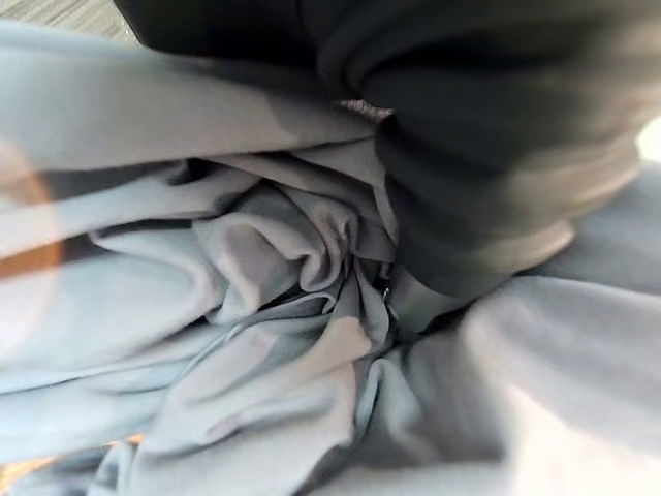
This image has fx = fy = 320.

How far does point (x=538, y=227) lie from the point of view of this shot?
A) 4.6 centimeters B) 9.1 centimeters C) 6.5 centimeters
C)
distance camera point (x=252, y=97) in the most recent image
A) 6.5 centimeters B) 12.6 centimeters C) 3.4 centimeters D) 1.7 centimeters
A)
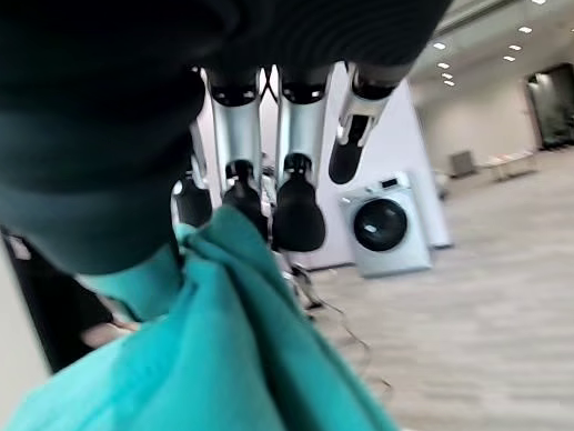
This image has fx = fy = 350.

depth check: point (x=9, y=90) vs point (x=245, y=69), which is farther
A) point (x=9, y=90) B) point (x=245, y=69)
B)
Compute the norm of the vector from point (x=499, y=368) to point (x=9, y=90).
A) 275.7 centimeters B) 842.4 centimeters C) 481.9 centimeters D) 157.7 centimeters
D)
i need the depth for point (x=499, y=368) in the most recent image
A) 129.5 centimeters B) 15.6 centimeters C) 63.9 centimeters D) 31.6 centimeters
A)
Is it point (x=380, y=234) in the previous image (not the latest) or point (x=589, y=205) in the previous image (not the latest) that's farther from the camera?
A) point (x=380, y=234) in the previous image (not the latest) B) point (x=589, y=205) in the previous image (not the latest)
A)
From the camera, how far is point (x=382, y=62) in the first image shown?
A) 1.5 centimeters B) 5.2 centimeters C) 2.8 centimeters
B)
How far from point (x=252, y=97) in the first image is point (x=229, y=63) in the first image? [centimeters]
0.8 centimeters
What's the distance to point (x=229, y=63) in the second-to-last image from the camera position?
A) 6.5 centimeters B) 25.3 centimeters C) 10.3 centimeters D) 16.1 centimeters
A)
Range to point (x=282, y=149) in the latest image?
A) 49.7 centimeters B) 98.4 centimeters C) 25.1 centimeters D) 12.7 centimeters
D)
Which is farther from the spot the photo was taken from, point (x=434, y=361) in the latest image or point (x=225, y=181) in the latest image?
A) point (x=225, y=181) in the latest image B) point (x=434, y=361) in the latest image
B)
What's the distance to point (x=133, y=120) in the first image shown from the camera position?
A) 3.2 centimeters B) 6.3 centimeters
B)
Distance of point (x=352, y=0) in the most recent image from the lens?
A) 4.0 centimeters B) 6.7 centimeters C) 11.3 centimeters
B)
